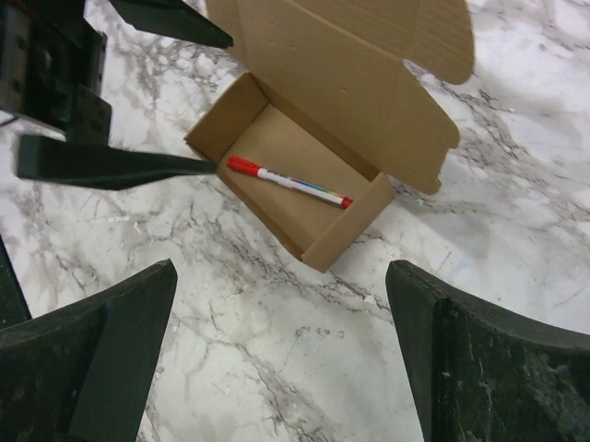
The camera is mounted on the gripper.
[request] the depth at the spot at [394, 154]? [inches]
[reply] 9.6
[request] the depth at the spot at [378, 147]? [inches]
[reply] 9.9
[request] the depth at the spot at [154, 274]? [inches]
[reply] 5.0
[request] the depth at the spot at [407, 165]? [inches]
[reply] 9.3
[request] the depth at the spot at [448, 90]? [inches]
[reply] 12.7
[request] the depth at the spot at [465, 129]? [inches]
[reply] 12.1
